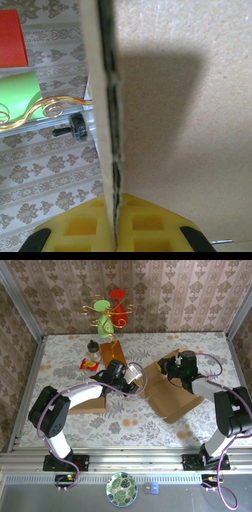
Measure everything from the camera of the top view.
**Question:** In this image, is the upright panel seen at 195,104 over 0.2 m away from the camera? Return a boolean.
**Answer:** False

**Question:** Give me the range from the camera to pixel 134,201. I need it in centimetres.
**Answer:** 8.2

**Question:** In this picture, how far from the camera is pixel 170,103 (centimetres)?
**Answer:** 8.8

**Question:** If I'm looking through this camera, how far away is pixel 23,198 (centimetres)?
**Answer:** 70.7

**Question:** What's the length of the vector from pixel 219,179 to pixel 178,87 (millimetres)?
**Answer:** 74

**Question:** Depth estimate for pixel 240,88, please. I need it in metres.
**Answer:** 0.089

